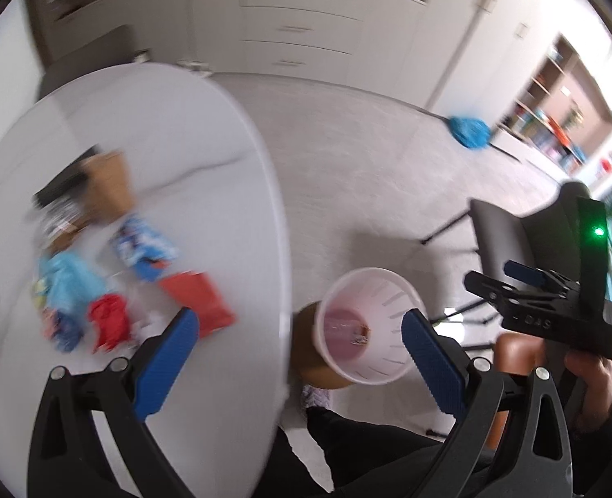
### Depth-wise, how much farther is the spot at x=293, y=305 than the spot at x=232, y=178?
26.5 inches

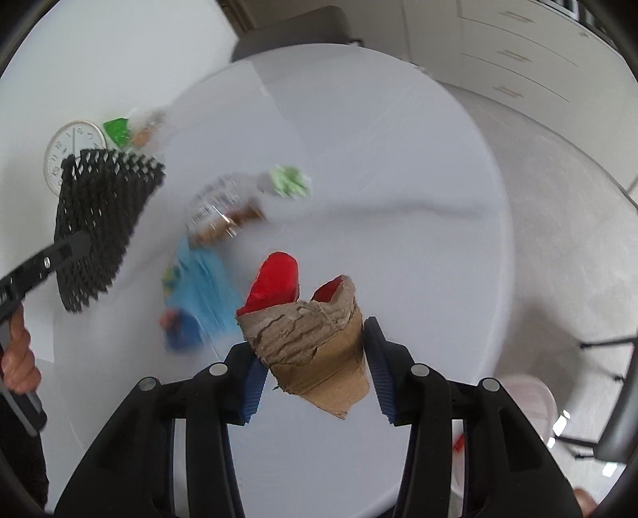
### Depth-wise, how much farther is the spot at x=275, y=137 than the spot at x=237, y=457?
6.0 inches

